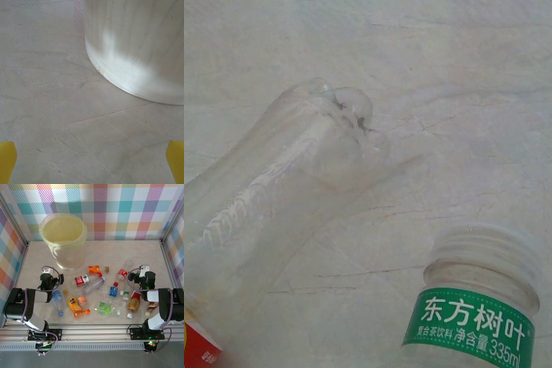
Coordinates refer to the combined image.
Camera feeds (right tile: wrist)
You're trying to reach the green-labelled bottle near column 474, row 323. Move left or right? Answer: right
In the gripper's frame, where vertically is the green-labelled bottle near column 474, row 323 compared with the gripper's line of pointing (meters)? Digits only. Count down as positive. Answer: +0.016
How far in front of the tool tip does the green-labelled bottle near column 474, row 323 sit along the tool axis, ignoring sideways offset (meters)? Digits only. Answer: 0.013
